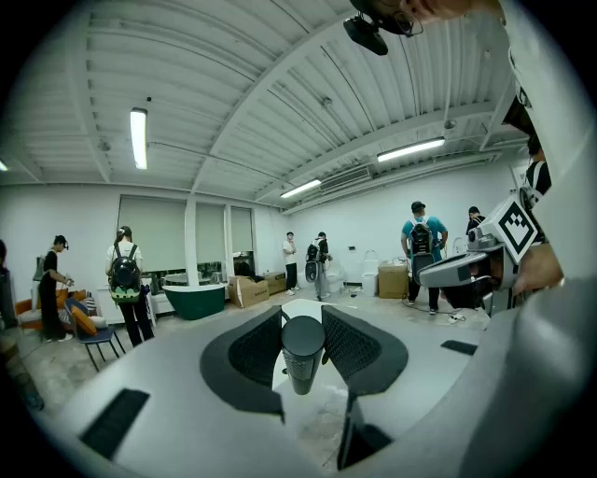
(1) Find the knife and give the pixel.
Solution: There isn't a knife in this view.
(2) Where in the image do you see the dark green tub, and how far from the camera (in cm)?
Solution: x=196, y=299, 205 cm
